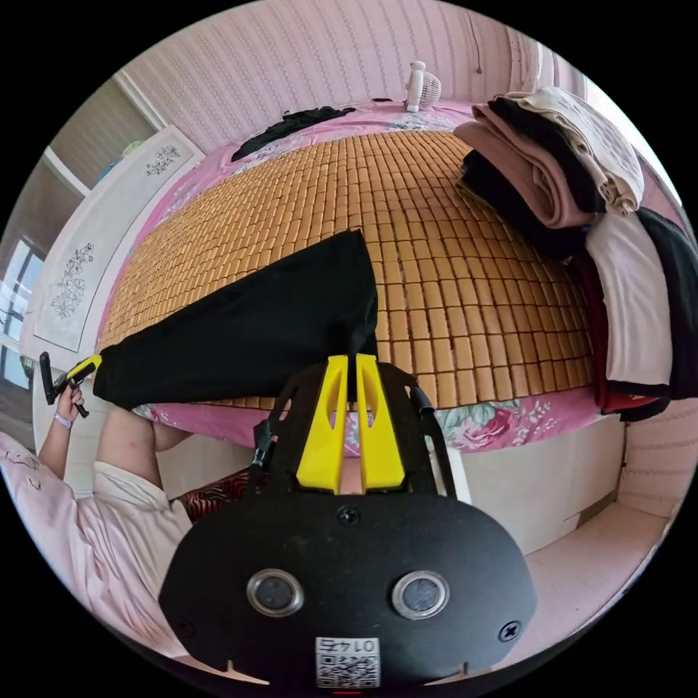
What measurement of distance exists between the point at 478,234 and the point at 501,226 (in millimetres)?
65

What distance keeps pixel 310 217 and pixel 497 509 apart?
117.1 cm

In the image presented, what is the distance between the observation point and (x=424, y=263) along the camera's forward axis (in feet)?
0.91

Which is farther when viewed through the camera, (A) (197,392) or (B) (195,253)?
(B) (195,253)

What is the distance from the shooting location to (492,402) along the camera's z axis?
21.4 cm

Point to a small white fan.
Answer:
[418, 80]

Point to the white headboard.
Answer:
(109, 233)

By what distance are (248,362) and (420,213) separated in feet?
1.26

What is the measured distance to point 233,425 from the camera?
0.964 feet

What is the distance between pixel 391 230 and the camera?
0.994 feet

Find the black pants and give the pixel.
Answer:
(254, 327)

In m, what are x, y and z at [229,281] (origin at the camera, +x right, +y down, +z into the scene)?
(-0.244, -0.153, 0.356)

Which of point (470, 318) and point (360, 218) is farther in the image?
point (360, 218)

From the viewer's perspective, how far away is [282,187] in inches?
17.14

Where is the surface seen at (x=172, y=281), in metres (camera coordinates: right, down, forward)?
(-0.502, -0.212, 0.427)

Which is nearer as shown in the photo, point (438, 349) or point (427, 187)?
point (438, 349)

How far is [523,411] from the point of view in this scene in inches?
8.03

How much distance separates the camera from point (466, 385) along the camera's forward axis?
22.5 cm

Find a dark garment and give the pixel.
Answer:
[291,120]

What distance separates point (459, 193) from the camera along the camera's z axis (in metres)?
0.31

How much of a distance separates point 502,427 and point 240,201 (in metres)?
0.82
